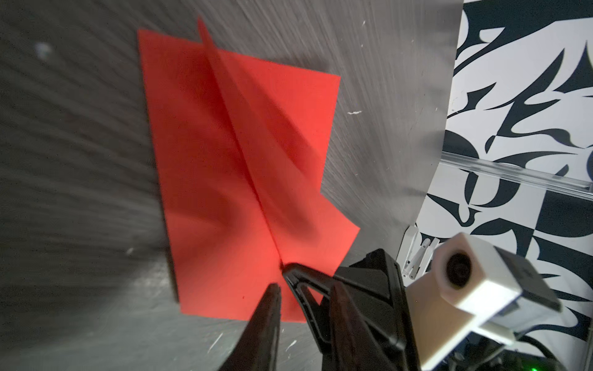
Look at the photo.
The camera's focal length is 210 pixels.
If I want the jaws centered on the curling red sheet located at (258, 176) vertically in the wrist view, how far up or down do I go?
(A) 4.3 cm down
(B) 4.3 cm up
B

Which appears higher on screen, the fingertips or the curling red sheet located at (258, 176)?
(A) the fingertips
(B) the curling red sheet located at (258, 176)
B

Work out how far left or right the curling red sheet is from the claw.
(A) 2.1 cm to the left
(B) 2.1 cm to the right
A

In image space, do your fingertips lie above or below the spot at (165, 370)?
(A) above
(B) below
A

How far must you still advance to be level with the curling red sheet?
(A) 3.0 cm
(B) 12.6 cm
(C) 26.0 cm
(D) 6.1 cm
A

